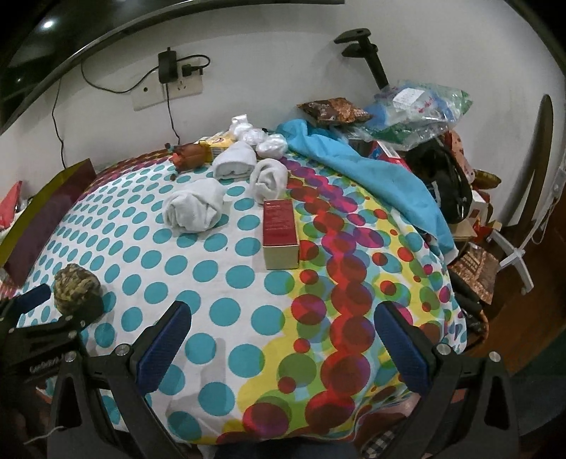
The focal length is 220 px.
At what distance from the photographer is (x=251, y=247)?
0.662 feet

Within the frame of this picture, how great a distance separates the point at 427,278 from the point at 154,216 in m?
0.314

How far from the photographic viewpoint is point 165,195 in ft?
0.911

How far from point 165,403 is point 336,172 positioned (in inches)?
12.87

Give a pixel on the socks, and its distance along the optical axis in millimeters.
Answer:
(194,208), 191 millimeters

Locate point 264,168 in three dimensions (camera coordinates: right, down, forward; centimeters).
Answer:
(-2.0, -8.1, 23.6)

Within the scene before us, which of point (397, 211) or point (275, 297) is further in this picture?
point (397, 211)

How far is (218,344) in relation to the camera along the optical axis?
0.448ft

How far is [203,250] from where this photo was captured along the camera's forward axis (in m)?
0.201

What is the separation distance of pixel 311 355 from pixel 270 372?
2.9 centimetres

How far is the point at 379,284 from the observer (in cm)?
16.8

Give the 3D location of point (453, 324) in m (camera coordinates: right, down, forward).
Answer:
(0.232, 0.115, 0.210)

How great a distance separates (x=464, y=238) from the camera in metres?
0.299

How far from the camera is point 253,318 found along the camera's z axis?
15.1 cm

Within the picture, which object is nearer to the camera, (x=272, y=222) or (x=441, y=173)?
(x=272, y=222)

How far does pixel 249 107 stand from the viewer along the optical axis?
412 millimetres

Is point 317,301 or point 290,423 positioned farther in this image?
point 317,301

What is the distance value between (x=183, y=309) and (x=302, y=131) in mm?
328
